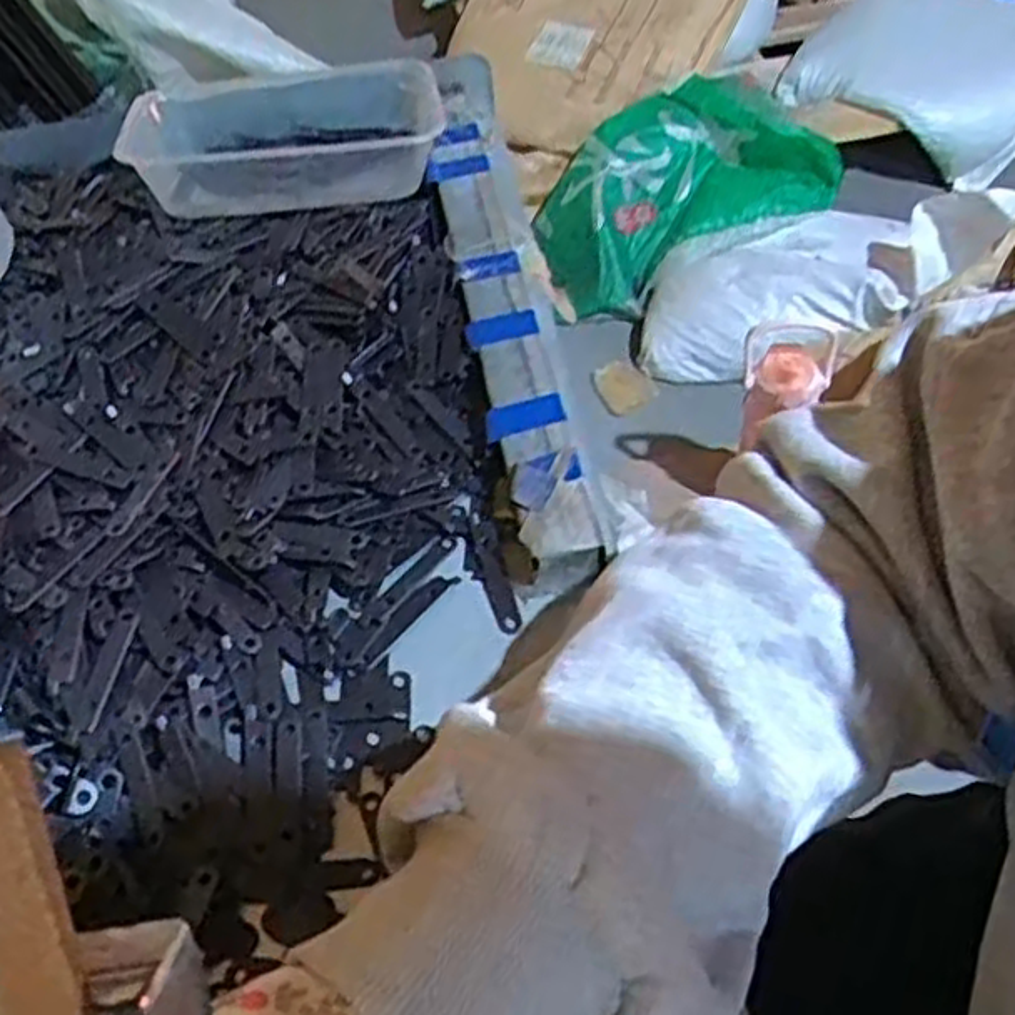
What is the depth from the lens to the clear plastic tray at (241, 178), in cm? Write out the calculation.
Edges: (114, 157), (445, 115)
Real span across the line of sight ~ 18.1 cm
Apparent span = sqrt((445 - 114)**2 + (157 - 115)**2) = 334 px
Focal length ~ 1050 px
Distance = focal length * real span / apparent span = 1050 * 18.1 / 334 = 56.9 cm
